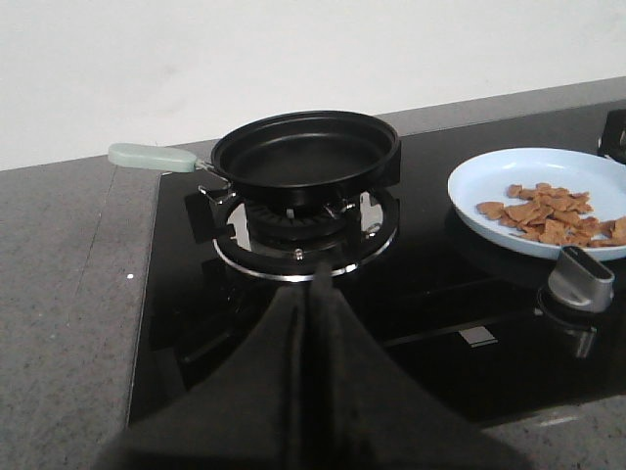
In terms of distance from the camera, does the surface at column 77, row 113 exceed the surface at column 201, row 189? True or false?
=> true
So how much further back is the surface at column 36, row 97 than the surface at column 368, row 354, then?
=> 53 centimeters
Estimate how far from the lens the surface at column 315, row 69 is.
=> 67 centimeters
Compare the depth of the surface at column 75, row 252 and the surface at column 43, row 121. Which is farther?
=> the surface at column 43, row 121
